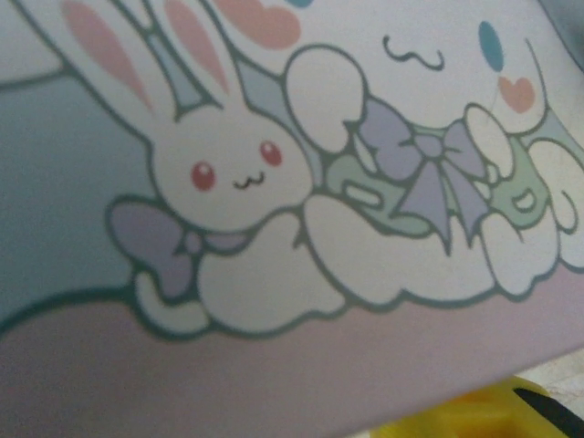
Question: So how far away from us is the spot at (x=495, y=401) in this picture?
Answer: 6 cm.

Question: please estimate depth for the spot at (x=512, y=404)
Answer: 6 cm.

Question: Range to the spot at (x=505, y=418)?
Answer: 6 cm.

Question: Please tell me the depth of the spot at (x=495, y=423) as seen from the camera.
Answer: 6 cm.

